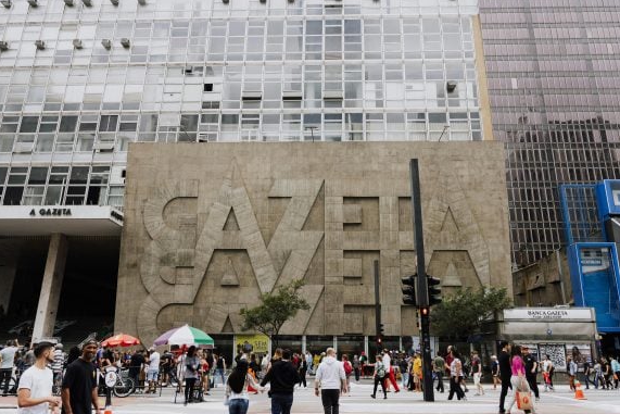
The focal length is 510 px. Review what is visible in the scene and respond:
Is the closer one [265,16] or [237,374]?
[237,374]

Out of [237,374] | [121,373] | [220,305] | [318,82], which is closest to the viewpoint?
[237,374]

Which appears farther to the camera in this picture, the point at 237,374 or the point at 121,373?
the point at 121,373

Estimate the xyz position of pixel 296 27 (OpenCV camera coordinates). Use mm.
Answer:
(-1171, -16222, 46648)

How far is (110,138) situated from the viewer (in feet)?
141

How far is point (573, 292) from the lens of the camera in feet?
133

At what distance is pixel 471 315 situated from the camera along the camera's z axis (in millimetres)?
32118

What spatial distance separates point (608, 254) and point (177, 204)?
112 feet

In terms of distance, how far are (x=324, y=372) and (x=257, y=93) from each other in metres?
36.0

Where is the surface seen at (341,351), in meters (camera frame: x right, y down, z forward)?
(2.27, 10.39, 36.98)

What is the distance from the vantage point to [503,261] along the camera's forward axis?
124 ft

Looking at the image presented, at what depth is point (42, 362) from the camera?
6.09 meters

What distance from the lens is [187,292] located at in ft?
123

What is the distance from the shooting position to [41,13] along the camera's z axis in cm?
4811

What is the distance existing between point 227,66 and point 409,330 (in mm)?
26888

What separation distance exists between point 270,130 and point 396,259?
48.9ft

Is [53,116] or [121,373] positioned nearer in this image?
[121,373]

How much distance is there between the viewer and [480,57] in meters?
44.2

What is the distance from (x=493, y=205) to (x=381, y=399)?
24.2 m

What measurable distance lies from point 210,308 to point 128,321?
5903 millimetres

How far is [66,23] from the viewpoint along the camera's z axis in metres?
47.5

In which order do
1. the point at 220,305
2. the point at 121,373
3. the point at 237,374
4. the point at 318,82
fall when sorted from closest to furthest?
the point at 237,374
the point at 121,373
the point at 220,305
the point at 318,82

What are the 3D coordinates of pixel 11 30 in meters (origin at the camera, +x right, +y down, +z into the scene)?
(-27.14, -16.00, 47.45)
